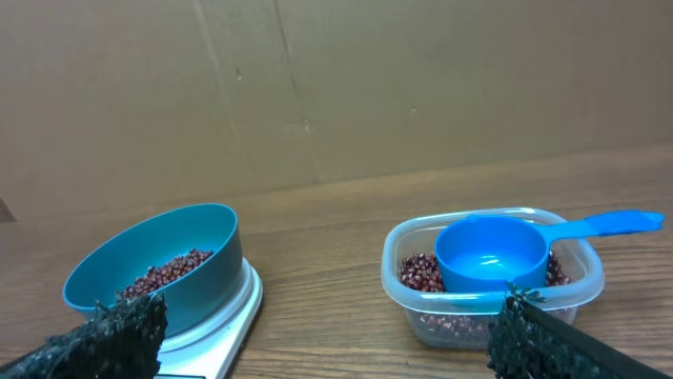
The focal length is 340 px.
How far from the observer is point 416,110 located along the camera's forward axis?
57.7cm

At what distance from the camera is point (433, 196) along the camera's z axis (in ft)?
1.732

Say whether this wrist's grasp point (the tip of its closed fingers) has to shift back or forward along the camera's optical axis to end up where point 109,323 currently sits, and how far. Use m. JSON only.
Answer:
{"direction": "back", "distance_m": 0.023}

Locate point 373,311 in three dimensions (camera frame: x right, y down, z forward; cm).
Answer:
(4.0, 12.4, 34.4)

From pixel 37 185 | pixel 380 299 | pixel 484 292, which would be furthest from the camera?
pixel 37 185

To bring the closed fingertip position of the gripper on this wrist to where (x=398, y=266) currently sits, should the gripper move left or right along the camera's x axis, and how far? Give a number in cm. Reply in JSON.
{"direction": "right", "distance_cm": 5.9}

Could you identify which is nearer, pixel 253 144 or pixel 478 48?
pixel 478 48

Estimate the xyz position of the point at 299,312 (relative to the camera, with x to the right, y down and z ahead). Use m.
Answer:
(-0.037, 0.133, 0.365)

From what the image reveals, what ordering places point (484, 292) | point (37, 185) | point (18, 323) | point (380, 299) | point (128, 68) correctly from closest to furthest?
point (484, 292)
point (380, 299)
point (18, 323)
point (128, 68)
point (37, 185)

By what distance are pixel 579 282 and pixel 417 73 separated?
1.339ft

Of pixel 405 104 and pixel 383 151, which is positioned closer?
pixel 405 104

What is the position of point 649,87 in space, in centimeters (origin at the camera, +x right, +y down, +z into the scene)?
(46.8, -14.8, 50.2)

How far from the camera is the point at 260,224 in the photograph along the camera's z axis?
56.2 centimetres

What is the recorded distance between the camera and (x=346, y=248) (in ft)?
1.479

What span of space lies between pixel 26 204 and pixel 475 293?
3.424ft

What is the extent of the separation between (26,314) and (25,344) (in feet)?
0.264

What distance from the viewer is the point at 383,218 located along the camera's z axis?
501 millimetres

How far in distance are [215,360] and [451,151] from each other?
0.479 metres

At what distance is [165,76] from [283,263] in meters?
0.433

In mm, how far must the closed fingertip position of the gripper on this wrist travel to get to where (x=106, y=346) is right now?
53

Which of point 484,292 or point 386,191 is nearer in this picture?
point 484,292

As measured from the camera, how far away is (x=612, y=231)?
0.823ft

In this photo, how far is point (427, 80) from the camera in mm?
554

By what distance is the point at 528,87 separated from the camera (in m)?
0.531

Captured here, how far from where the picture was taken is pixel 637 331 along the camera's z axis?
0.268 metres

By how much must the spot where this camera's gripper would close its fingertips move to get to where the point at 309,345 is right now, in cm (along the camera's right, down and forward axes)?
(-2.3, 11.4, 22.7)

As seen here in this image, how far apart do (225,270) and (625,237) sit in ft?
1.365
